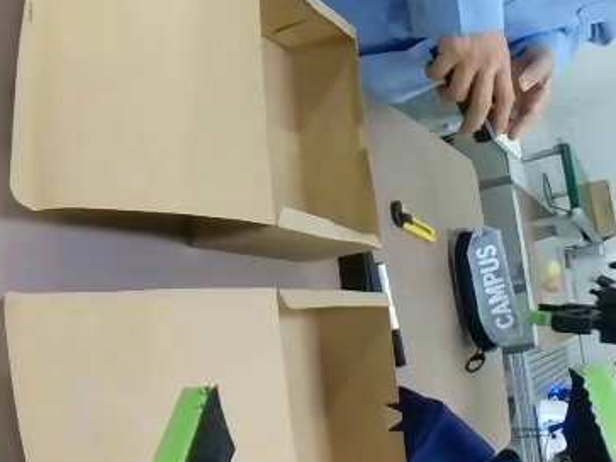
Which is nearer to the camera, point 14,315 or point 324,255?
point 14,315

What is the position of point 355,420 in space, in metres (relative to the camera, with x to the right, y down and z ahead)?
(0.045, 0.190, 0.598)

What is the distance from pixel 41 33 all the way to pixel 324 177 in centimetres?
34.5

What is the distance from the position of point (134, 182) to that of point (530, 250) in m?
1.895

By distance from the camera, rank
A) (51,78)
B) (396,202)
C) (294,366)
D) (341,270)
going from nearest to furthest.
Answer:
(51,78) → (294,366) → (341,270) → (396,202)

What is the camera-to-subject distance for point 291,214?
46.7 centimetres

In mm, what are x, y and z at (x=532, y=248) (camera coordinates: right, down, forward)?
(778, 64, 2048)

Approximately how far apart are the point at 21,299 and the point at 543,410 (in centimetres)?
228.3

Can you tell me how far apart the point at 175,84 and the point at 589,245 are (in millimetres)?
2591

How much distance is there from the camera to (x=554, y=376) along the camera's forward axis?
2383 millimetres

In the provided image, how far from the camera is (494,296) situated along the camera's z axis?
3.340 feet

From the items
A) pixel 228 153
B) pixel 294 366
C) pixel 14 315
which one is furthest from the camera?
pixel 294 366

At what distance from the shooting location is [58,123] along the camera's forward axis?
1.156ft

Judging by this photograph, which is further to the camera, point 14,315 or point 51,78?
point 51,78

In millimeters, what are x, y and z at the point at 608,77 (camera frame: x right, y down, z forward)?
(1854, -967, 3434)

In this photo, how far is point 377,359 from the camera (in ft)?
1.946

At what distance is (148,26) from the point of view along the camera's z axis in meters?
0.399

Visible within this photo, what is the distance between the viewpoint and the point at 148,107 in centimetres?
38.7

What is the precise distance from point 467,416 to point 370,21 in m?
0.625

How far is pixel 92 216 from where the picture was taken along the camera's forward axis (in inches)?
16.23

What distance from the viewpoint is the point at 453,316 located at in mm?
963

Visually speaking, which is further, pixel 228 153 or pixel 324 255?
pixel 324 255

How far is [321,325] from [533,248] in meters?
1.632
